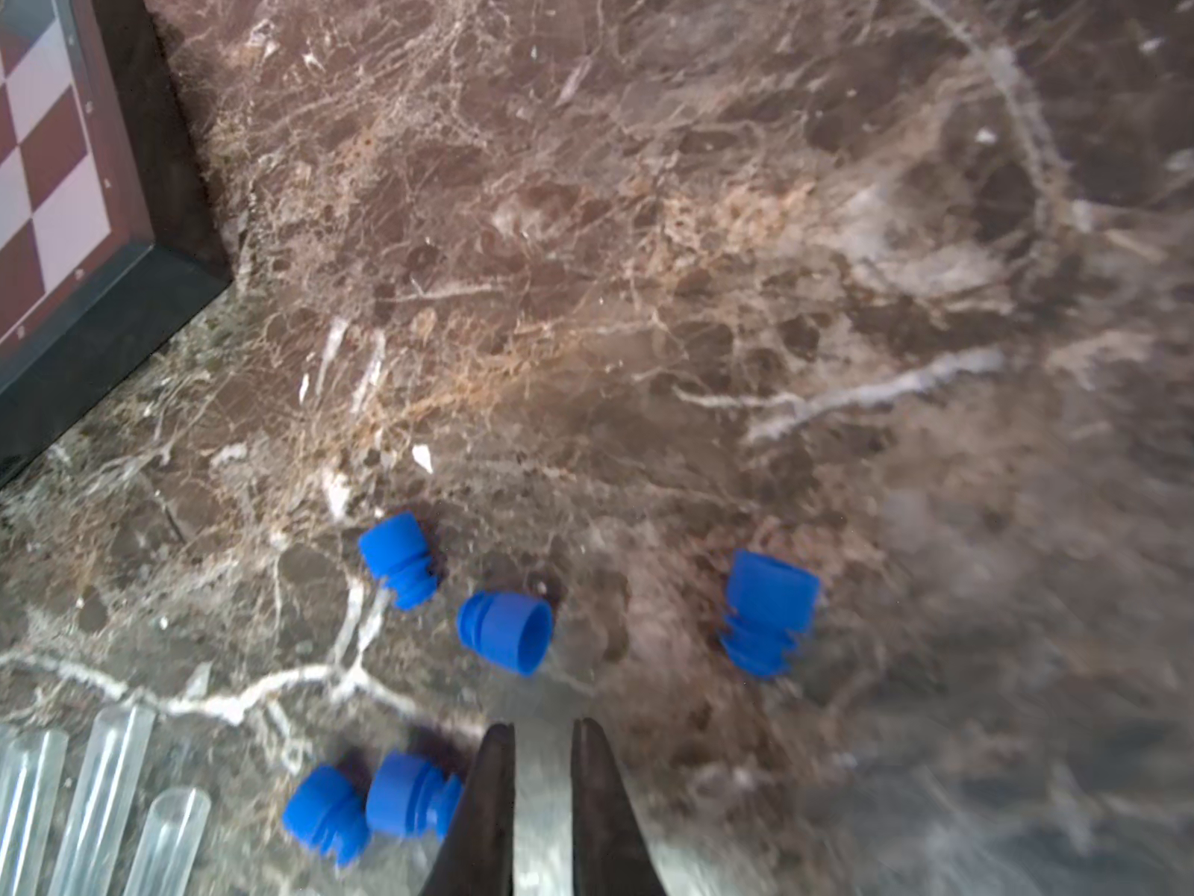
Question: Find which of the test tube at (177, 813) and the blue stopper at (506, 623) lies farther from the camera.
Answer: the test tube

